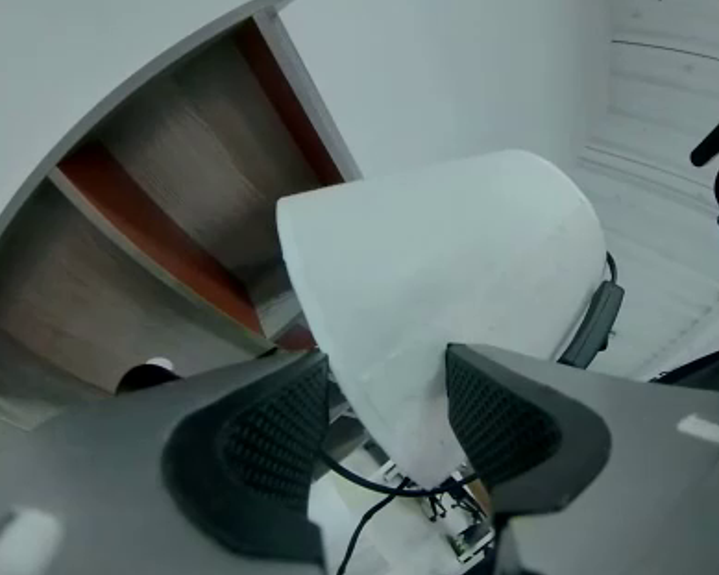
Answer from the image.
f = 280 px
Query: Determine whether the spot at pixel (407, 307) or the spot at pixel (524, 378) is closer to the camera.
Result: spot at pixel (524, 378)
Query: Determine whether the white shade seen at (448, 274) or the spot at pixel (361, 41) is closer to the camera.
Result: white shade seen at (448, 274)
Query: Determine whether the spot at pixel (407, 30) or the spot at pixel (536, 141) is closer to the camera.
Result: spot at pixel (407, 30)
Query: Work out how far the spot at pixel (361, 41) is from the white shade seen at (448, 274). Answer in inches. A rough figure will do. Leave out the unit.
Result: 17
